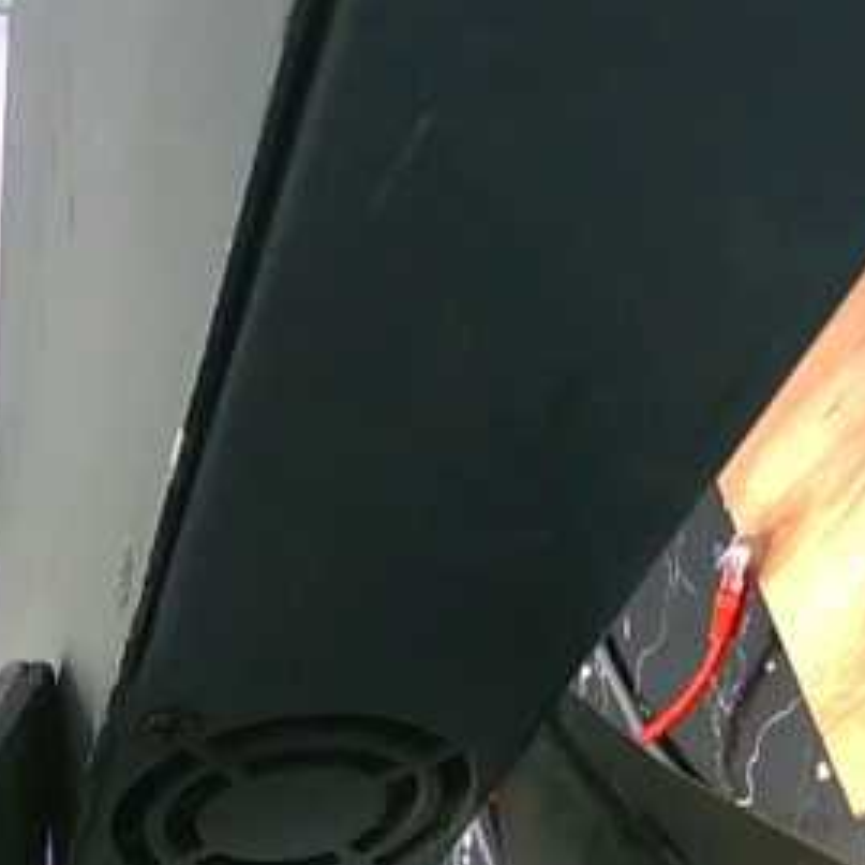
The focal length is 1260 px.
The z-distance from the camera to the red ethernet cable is 20.0 in.
